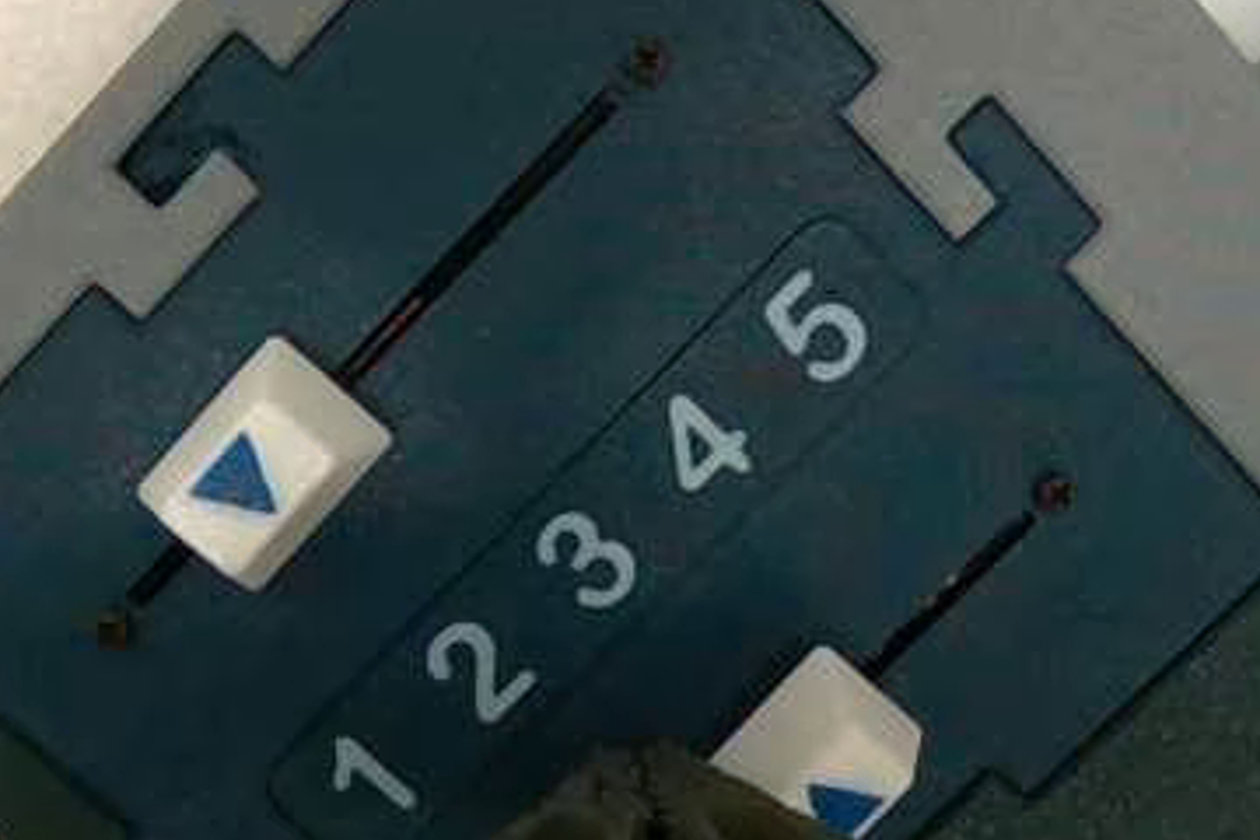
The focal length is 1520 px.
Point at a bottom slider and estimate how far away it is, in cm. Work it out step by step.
Position in the image: (824, 754)
Opposite edges: (763, 697), (891, 811)
Apparent span = sqrt((891 - 763)^2 + (811 - 697)^2) = 171 px
Real span ≈ 1.6 cm
Distance from the camera = focal length * real span / apparent span = 1520 * 1.6 / 171 = 14.2 cm
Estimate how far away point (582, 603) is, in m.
0.14
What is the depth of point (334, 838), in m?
0.15
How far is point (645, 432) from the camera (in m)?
0.14
